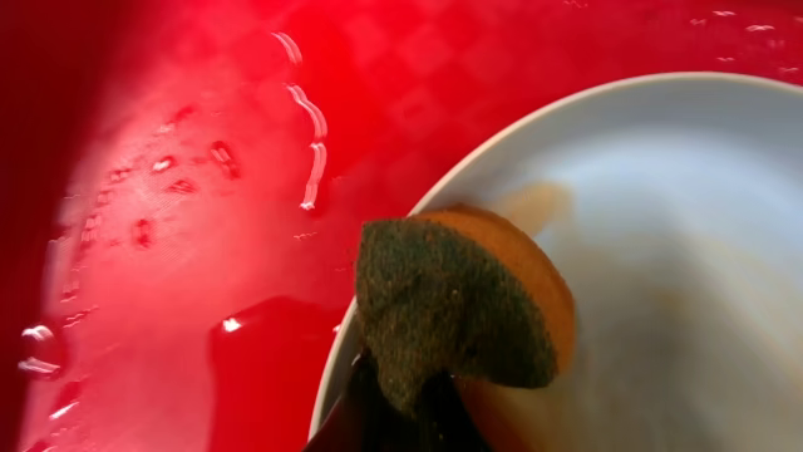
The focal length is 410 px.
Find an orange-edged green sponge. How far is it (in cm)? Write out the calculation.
Location: (467, 306)
Edge pixels: (443, 210), (481, 378)
Size in the image = sqrt((481 - 443)**2 + (378 - 210)**2) = 172 px
Physical size ~ 3.7 cm
Distance = focal length * physical size / size in the image = 410 * 3.7 / 172 = 8.8 cm
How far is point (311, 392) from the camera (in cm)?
10.2
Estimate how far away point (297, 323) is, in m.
0.103
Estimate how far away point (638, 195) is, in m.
0.108
